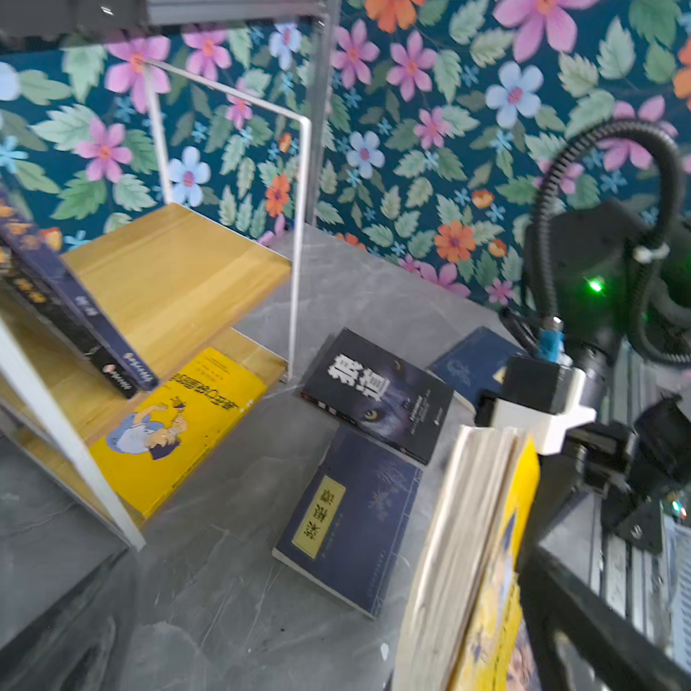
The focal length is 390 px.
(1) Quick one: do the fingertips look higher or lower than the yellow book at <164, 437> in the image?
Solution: The fingertips are lower in the image.
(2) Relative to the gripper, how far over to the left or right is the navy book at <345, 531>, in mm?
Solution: Close to 19mm to the right.
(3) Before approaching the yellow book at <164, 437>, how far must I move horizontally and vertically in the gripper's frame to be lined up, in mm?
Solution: The sideways and vertical offset from the gripper's axis to the yellow book at <164, 437> is 196mm to the left and 208mm down.
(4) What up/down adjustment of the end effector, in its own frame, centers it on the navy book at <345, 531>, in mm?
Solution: The gripper's vertical error to the navy book at <345, 531>, expressed in its own frame, is 297mm down.
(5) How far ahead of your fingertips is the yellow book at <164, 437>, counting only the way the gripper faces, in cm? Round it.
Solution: 31cm.
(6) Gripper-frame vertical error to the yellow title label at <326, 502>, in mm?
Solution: The up/down offset of the yellow title label at <326, 502> from the tool axis, in the gripper's frame, is 280mm down.
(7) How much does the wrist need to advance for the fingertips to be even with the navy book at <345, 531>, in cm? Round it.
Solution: The navy book at <345, 531> is 26cm ahead.
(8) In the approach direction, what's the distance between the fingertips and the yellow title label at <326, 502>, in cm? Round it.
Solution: About 28cm, forward only.
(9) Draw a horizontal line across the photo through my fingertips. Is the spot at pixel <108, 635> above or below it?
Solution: In the photo, the spot at pixel <108, 635> is below the fingertips.
